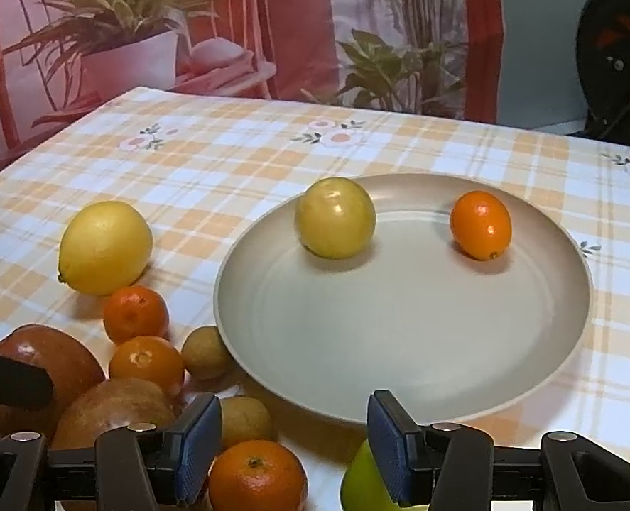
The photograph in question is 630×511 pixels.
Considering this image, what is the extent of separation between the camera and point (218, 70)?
0.762m

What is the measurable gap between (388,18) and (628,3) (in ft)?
2.320

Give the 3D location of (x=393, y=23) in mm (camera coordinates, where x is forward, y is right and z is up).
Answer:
(861, 139, 407)

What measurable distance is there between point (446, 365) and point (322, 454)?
7.3 cm

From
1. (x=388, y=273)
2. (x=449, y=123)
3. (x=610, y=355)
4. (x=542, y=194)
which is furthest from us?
(x=449, y=123)

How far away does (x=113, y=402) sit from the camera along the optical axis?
17.5cm

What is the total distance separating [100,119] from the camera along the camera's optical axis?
1.961 ft

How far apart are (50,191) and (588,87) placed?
138.9 centimetres

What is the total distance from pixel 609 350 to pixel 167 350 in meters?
0.219

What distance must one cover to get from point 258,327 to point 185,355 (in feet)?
0.145

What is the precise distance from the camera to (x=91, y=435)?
0.161m

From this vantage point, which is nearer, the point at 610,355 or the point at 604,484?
the point at 604,484

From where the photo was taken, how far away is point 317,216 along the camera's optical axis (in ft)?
0.992

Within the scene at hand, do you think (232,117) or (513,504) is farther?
(232,117)

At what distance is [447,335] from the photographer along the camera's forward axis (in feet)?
0.857

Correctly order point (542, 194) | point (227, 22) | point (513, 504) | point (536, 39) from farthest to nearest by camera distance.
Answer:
point (536, 39), point (227, 22), point (542, 194), point (513, 504)

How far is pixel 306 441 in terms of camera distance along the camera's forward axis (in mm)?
225

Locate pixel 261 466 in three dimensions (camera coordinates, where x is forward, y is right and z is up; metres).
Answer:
(0.182, -0.019, -0.077)

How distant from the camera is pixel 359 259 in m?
0.315

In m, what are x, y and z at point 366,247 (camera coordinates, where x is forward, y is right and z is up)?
(0.322, 0.031, 0.005)

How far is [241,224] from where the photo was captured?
37.1 cm

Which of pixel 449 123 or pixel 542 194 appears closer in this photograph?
pixel 542 194

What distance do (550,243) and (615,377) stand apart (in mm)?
87
